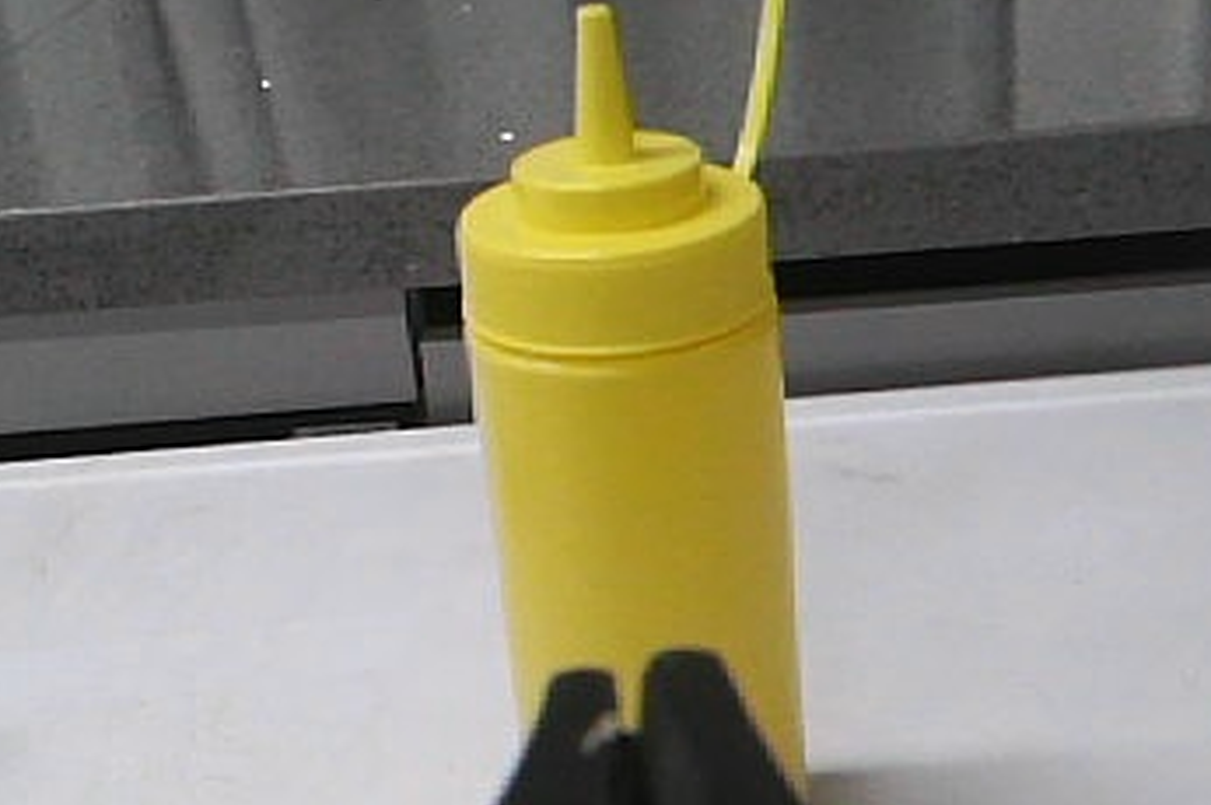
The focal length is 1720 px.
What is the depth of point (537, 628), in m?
0.347
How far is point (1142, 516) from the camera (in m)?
0.530
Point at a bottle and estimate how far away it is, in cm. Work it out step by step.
Position in the image: (624, 344)
Edge pixels: (465, 331), (777, 335)
Size in pixels = √((777 − 465)² + (335 − 331)²) = 312 px
Actual size ≈ 6.0 cm
Distance from the camera = focal length × actual size / size in pixels = 1720 × 6.0 / 312 = 33.1 cm
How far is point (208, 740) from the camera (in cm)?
46.6
